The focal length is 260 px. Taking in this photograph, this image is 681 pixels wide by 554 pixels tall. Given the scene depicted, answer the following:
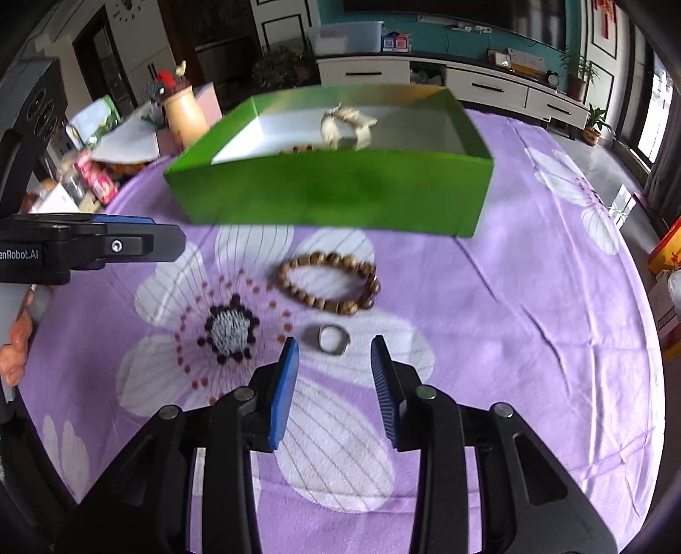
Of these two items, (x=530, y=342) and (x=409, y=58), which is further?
(x=409, y=58)

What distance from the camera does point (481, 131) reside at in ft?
1.02

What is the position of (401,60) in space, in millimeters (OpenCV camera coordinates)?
(406, -1356, 1181)

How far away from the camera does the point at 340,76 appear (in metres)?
1.35

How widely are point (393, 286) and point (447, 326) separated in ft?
0.15

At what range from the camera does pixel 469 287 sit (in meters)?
0.17

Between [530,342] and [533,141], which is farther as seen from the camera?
[533,141]

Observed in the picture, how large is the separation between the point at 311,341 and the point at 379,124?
29.8 centimetres

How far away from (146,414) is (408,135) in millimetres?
410

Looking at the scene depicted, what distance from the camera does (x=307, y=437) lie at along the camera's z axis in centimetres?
12.8

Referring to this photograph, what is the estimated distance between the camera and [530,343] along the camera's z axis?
137 mm

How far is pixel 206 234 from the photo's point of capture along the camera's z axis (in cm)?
23.9

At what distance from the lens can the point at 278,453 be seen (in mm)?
124

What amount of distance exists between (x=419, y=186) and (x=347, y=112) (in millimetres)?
137

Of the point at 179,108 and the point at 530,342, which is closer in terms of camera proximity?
the point at 530,342

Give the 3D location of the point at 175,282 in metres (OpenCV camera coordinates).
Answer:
(-0.147, 0.005, 0.208)

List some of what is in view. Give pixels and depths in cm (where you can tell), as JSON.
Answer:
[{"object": "wooden bracelet", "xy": [330, 282]}, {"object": "purple cloth", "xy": [511, 318], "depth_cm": 15.0}, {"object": "ring", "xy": [330, 339]}]

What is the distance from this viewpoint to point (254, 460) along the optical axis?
0.396 feet
